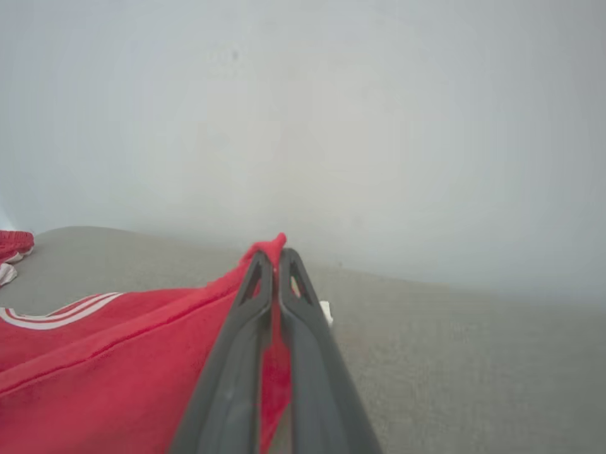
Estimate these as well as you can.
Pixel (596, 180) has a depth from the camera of 36.8 cm.
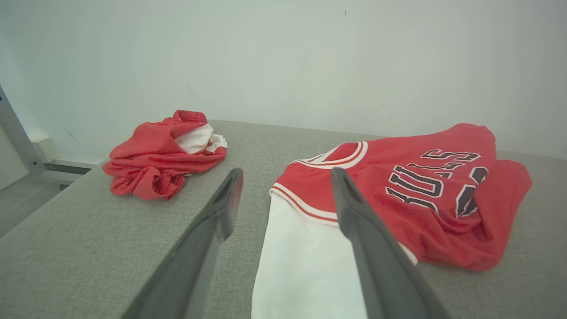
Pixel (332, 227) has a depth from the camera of 23.7 cm.
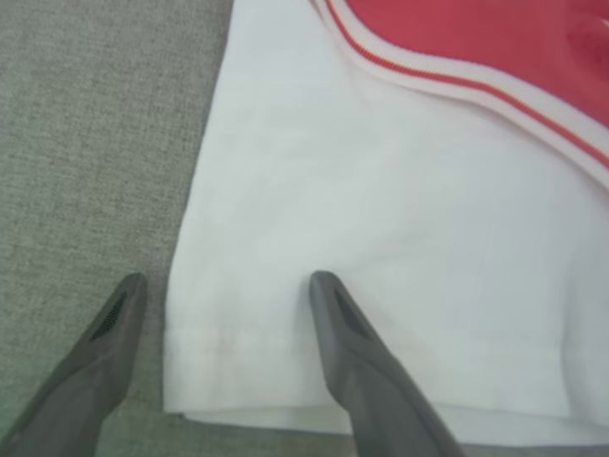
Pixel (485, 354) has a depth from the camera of 11.7 cm.
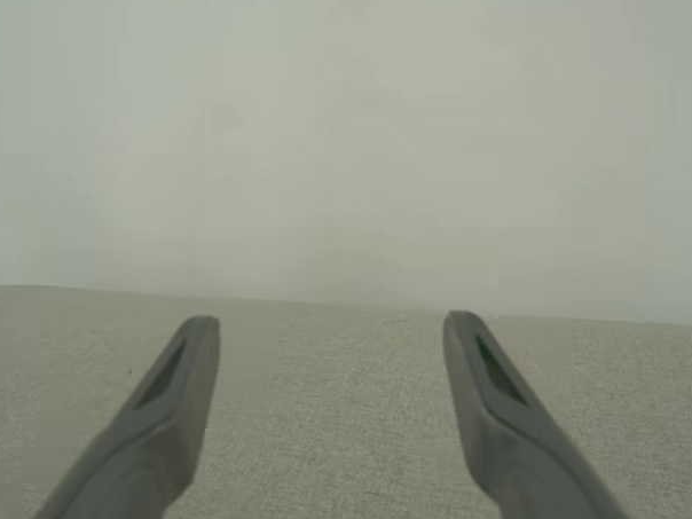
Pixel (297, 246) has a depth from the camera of 60.7 cm.
